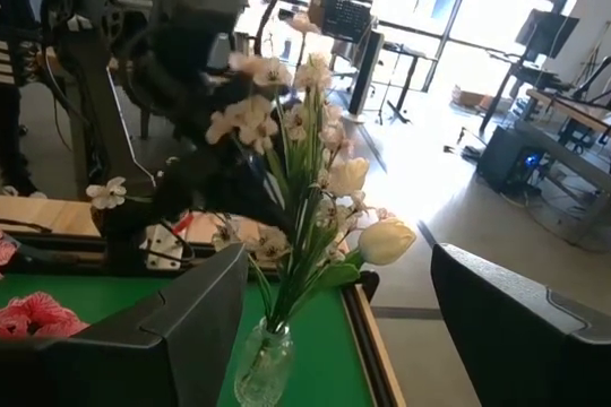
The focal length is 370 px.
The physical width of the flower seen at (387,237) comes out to 41 mm.
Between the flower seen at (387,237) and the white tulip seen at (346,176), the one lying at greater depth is the white tulip.
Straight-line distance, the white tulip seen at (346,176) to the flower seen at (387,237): 86 mm.
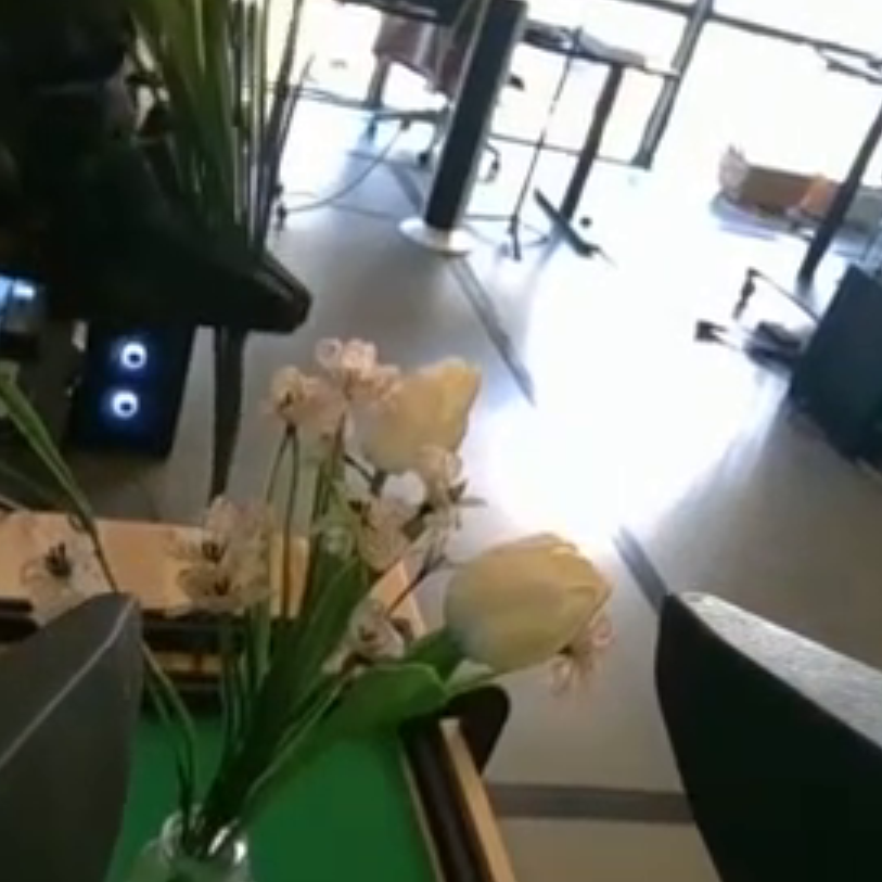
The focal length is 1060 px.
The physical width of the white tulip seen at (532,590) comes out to 42 mm.
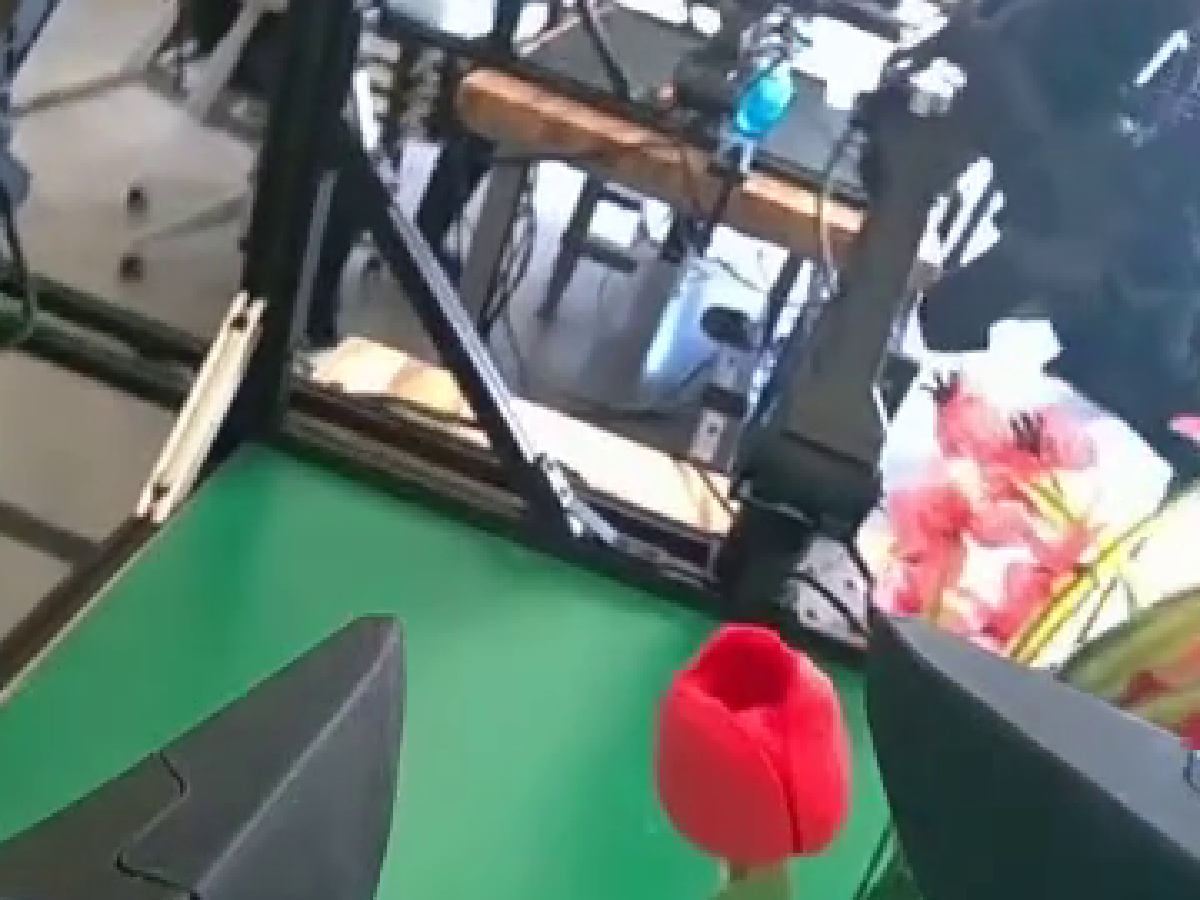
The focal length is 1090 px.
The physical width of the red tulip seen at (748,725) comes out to 32 mm.
